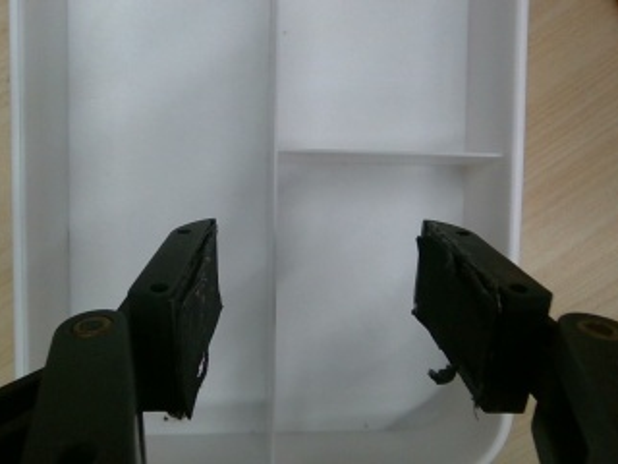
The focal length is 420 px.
- Is pixel <118, 72> less than 61mm from the camera? Return a boolean.
- false
- Along the viewing direction, how far away is pixel <207, 74>? (in mm)
- approximately 152mm
- How much distance separates the camera from pixel <82, 173>? (in mm)
- approximately 148mm
- What's the distance from my viewpoint to pixel <308, 184>? (in mm)
- approximately 159mm
- Check: pixel <313, 430> nearer than 100mm to camera? Return a boolean.
- false
- Pixel <273, 296> — depth? (in mm)
- approximately 148mm
